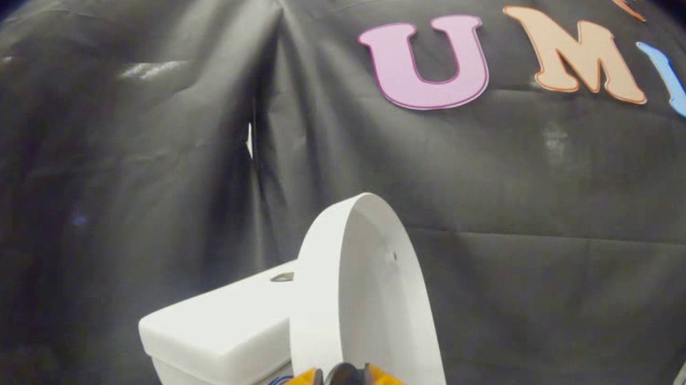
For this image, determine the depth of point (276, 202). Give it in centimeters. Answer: It's 68 centimetres away.
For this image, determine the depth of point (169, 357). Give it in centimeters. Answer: It's 16 centimetres away.
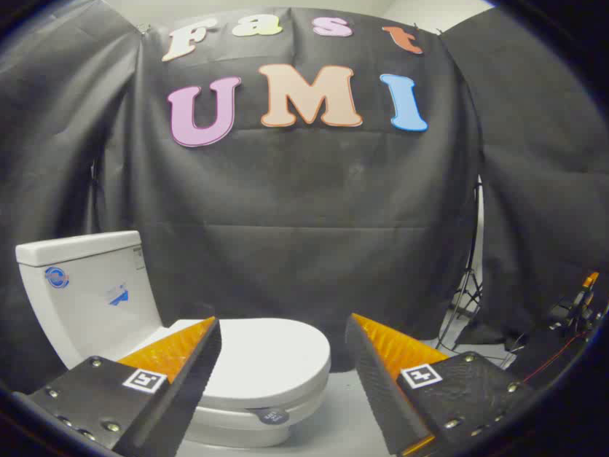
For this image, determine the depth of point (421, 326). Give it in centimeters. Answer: It's 84 centimetres away.
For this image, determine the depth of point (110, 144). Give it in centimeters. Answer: It's 67 centimetres away.
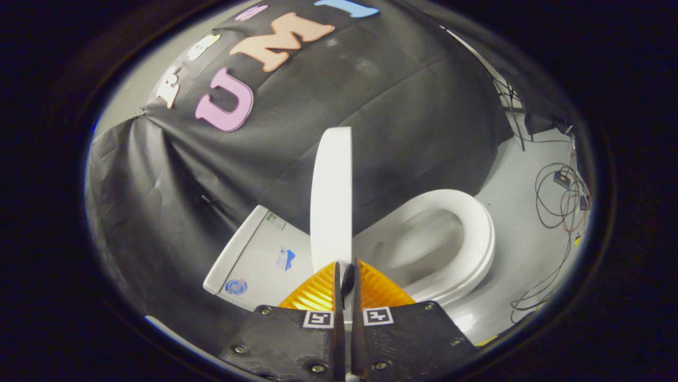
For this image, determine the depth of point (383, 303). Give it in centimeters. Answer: It's 8 centimetres away.
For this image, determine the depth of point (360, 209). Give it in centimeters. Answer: It's 81 centimetres away.
